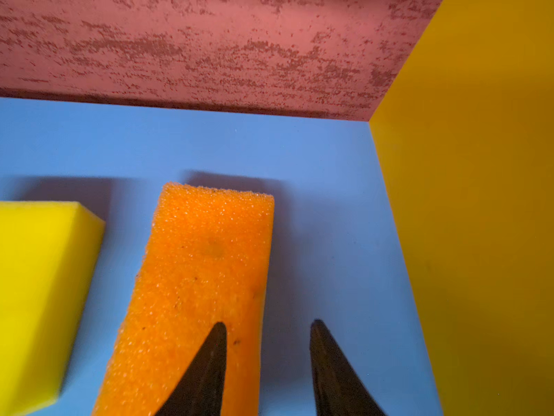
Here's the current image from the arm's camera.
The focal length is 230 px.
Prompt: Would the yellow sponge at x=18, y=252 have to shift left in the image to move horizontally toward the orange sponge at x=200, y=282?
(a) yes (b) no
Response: (b)

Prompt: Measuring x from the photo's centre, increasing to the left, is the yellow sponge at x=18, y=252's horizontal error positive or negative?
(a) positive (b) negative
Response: (a)

